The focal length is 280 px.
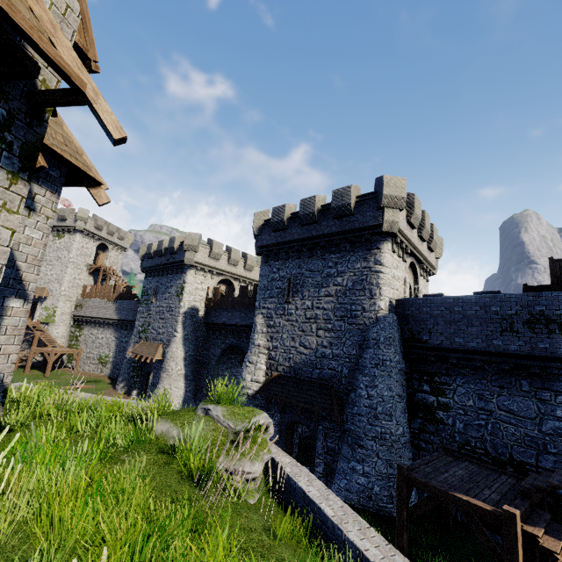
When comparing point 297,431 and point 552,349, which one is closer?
point 552,349

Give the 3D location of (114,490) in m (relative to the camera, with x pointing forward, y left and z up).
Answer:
(3.95, 2.34, -2.94)

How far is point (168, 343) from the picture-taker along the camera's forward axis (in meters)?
27.9

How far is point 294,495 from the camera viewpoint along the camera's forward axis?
5402mm

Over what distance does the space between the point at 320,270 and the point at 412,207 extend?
6.70m

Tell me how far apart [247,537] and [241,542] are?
11 cm

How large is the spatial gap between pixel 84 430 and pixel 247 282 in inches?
1088

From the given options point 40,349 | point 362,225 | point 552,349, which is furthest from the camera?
point 40,349

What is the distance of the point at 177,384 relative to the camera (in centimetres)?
2628

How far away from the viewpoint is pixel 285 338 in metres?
18.8

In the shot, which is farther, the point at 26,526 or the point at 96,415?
the point at 96,415

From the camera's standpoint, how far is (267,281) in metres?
21.0

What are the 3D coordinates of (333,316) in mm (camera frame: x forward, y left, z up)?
(16891, -3141, -2138)

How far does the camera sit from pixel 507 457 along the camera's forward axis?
11719 millimetres

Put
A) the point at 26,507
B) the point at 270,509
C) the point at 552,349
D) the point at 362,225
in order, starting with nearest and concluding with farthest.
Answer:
the point at 26,507, the point at 270,509, the point at 552,349, the point at 362,225

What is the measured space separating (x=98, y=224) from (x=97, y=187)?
45.2 m

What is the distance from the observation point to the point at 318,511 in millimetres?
4711

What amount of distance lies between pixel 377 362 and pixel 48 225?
45.9 ft

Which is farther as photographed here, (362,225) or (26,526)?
(362,225)

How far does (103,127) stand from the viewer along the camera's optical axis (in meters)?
2.90

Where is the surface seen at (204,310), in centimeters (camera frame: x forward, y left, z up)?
(2962, 810, -310)

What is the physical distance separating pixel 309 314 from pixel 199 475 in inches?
522

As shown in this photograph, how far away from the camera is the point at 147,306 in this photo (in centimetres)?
3231
